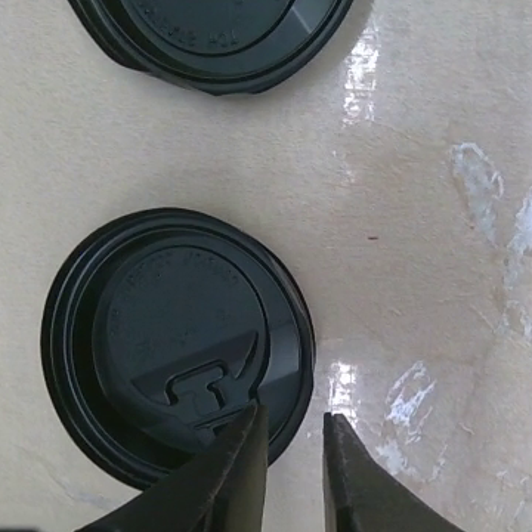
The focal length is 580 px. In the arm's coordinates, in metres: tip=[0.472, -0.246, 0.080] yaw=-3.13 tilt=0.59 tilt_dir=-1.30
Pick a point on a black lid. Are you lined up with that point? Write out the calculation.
Black lid: pixel (176, 321)
Where the gripper would land: (328, 352)
Gap right in the image ≈ -0.051 m
Gap up in the image ≈ 0.012 m
Image right, in the arm's axes = (cos(yaw), sin(yaw)) = (cos(-3.13), sin(-3.13)) = (-1.000, -0.012)
Image up, in the arm's axes = (-sin(yaw), cos(yaw)) = (0.012, -1.000)
Move = gap right · image right + gap up · image up = -0.051 · (-1.000, -0.012) + 0.012 · (0.012, -1.000) = (0.051, -0.011) m
New position = tip + move = (0.472, -0.246) + (0.051, -0.011) = (0.523, -0.257) m
Distance to move = √(0.051² + (-0.011)²) = 0.052 m
Lined up (within 0.02 m)? 0.052 ≥ 0.02, so no
